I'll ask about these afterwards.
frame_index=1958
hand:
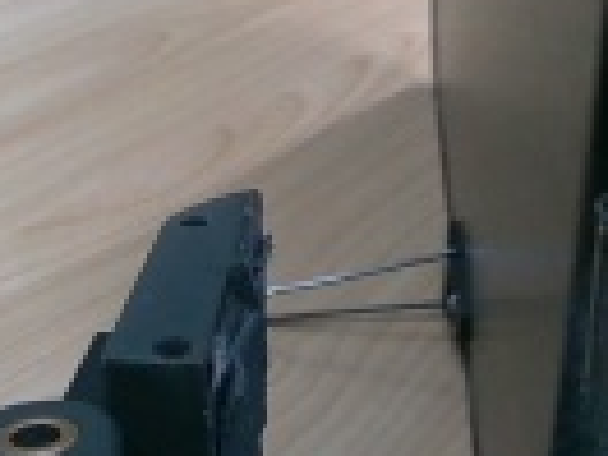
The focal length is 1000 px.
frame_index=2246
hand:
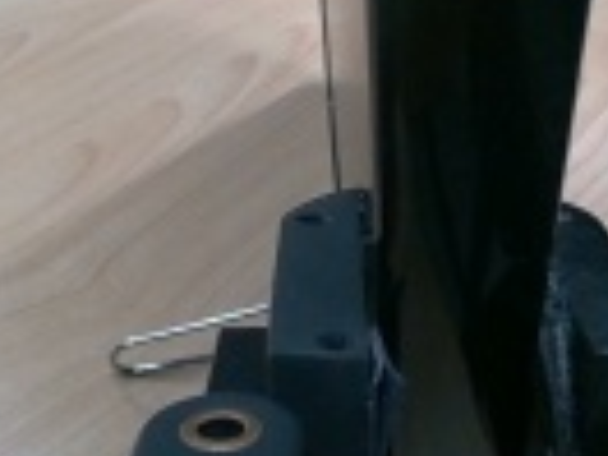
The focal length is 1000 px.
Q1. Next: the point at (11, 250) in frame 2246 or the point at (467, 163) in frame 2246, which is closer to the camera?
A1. Comparing the point at (11, 250) in frame 2246 with the point at (467, 163) in frame 2246, the nearer to the camera is the point at (467, 163) in frame 2246.

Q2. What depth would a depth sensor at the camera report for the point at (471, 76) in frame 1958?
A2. The z-distance from the camera to the point at (471, 76) in frame 1958 is 28.3 cm.

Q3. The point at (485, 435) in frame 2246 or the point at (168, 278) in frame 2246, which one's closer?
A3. The point at (168, 278) in frame 2246 and the point at (485, 435) in frame 2246 differ in depth, and the closer of them is the point at (485, 435) in frame 2246.

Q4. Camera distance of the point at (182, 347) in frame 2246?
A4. Along the camera's viewing axis, the point at (182, 347) in frame 2246 is 30.8 cm out.

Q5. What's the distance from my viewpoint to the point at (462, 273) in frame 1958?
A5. The range from the camera to the point at (462, 273) in frame 1958 is 32.4 cm.

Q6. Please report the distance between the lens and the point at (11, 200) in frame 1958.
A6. Measured from the camera, the point at (11, 200) in frame 1958 is 35.1 cm away.

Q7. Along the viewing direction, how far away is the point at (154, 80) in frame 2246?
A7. The range from the camera to the point at (154, 80) in frame 2246 is 39.5 cm.

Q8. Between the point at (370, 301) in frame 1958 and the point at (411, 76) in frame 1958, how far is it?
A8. The straight-line distance between the point at (411, 76) in frame 1958 and the point at (370, 301) in frame 1958 is 14.7 cm.

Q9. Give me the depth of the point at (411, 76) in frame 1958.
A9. As far as I can tell, the point at (411, 76) in frame 1958 is 46.1 cm from the camera.

